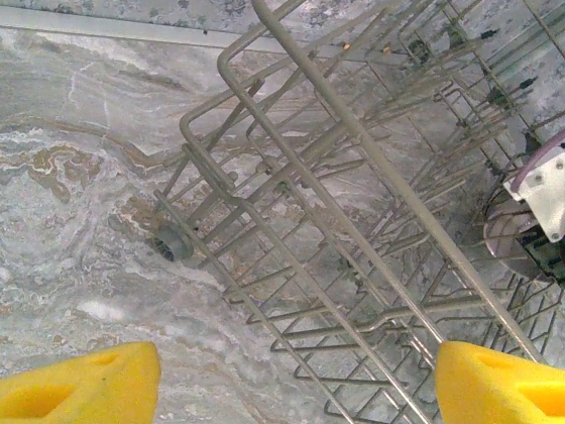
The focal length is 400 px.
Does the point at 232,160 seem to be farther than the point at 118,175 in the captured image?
Yes

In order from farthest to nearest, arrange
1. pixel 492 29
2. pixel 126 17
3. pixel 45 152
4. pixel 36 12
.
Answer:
pixel 492 29 → pixel 126 17 → pixel 36 12 → pixel 45 152

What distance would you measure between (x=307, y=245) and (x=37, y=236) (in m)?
0.237

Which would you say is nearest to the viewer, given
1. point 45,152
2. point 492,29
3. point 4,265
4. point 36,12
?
point 4,265

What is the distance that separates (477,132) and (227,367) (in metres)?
0.508

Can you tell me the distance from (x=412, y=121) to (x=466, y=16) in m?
0.197

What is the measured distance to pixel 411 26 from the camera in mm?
567

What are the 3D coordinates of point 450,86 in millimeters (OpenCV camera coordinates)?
(267, -199, 621)

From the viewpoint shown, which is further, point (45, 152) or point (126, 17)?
point (126, 17)

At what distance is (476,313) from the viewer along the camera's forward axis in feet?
1.600

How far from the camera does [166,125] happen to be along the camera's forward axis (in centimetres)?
38.0

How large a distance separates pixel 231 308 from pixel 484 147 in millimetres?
491

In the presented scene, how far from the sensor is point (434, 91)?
60.1cm

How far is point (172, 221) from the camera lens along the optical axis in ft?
1.110

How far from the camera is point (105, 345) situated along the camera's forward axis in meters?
0.296

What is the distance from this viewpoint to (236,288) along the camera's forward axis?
336 millimetres

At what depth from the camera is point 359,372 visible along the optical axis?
38.5 cm

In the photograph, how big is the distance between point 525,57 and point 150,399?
32.65 inches

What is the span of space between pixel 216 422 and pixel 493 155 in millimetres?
562

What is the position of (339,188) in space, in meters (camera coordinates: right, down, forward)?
(0.065, -0.027, 0.453)

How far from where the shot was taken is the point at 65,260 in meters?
0.303

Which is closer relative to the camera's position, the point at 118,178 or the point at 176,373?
the point at 176,373

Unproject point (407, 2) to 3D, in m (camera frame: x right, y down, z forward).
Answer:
(0.164, -0.276, 0.516)
